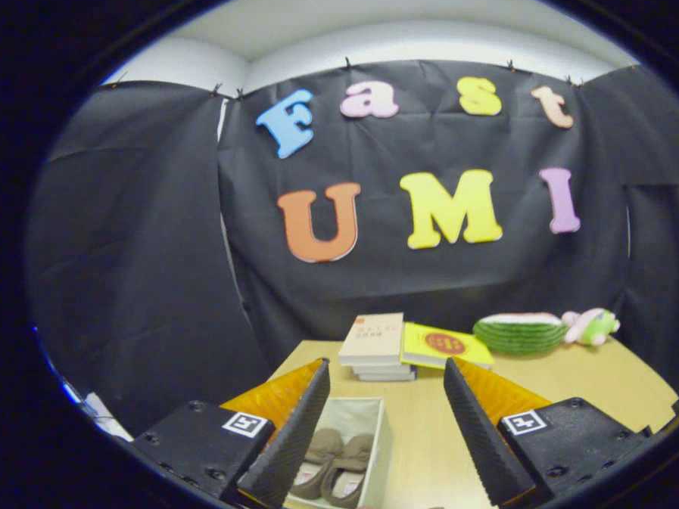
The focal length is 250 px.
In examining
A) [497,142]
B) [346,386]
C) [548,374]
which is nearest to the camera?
[548,374]

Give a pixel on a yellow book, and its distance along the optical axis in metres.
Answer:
(441, 346), 0.590 metres

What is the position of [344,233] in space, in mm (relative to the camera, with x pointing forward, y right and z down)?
(944, 16, -93)

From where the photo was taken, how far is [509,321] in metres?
0.542

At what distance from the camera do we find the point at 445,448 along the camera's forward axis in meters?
0.299

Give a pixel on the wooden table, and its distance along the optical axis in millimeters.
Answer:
(574, 390), 282 millimeters

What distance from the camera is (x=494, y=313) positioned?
801 mm

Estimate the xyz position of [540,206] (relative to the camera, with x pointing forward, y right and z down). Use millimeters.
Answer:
(688, 734, -227)

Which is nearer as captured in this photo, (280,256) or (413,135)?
(413,135)

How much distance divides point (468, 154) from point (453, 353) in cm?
79.0

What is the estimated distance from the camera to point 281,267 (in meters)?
1.039

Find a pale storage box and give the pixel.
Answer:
(378,435)

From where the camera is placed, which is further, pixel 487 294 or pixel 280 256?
pixel 280 256

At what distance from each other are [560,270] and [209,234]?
149.8 centimetres

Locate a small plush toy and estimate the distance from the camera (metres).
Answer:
[591, 326], 0.401 metres

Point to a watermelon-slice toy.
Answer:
(520, 333)

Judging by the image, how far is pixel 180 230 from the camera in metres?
0.879

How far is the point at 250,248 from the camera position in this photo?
3.491ft

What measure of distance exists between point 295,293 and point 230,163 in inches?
30.23

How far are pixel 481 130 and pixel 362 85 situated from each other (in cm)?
55.5

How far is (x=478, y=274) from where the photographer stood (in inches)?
31.58

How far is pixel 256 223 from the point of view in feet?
3.447
